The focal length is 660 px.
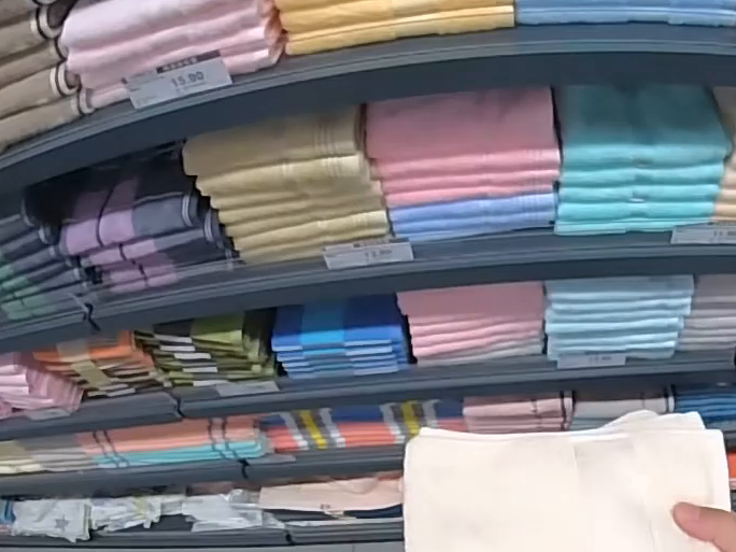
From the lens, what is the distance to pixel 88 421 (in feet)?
3.699

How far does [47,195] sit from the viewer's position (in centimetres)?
79.7

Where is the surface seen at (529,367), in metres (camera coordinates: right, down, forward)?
(0.243, 0.137, 0.967)

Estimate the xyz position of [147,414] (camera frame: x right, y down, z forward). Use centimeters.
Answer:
(-38.7, 21.7, 107.9)

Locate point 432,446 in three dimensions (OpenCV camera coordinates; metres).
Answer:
(0.039, 0.105, 0.396)

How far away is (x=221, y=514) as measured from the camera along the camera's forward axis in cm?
147.7

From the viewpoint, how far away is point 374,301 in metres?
0.954

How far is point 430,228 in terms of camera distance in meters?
0.752

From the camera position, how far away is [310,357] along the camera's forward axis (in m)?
0.963

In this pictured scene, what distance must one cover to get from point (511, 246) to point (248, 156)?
320 mm

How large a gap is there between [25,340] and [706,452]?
0.942 meters

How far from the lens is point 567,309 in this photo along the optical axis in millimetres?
823

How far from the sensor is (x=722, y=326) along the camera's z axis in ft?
2.788

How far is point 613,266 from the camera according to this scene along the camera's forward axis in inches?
30.05
